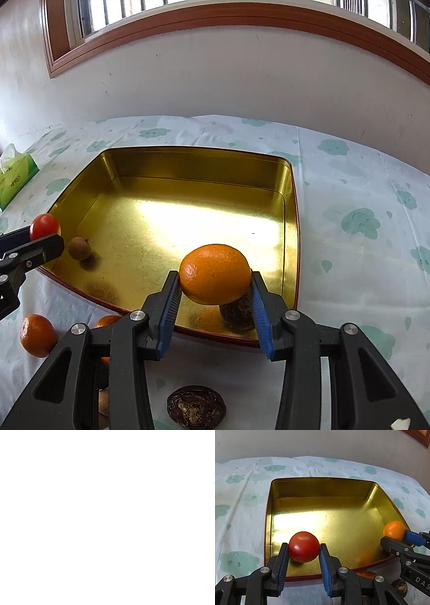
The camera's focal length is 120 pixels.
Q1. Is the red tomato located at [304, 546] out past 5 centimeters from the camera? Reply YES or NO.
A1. YES.

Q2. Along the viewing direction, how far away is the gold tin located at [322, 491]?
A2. Approx. 25.3 centimeters.

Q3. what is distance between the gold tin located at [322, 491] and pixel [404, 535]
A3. Approx. 18.0 centimeters.

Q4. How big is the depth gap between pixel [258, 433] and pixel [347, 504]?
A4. Approx. 11.4 centimeters.

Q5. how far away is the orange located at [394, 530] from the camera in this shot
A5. Approx. 16.0 centimeters.

